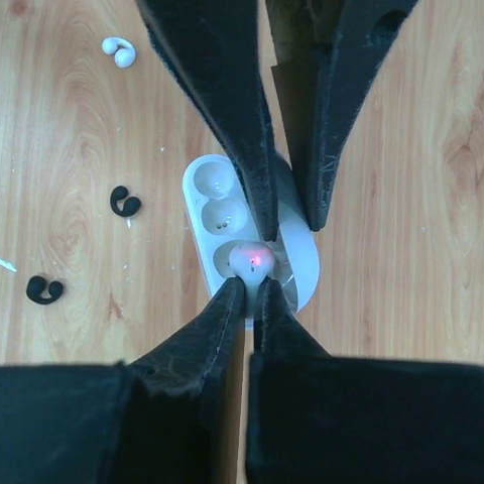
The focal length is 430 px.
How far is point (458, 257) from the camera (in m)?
0.453
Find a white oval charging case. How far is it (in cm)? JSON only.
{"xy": [284, 259], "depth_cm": 14.5}
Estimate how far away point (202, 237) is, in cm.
15.8
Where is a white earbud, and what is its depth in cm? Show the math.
Pixel: (118, 47)
Edges: (108, 37), (131, 62)
Size in pixels = sqrt((131 - 108)^2 + (62 - 37)^2) = 34 px
Physical size: about 2.8 cm
Distance from the camera = focal length * physical size / size in pixels = 430 * 2.8 / 34 = 35.4 cm
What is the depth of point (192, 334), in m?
0.095
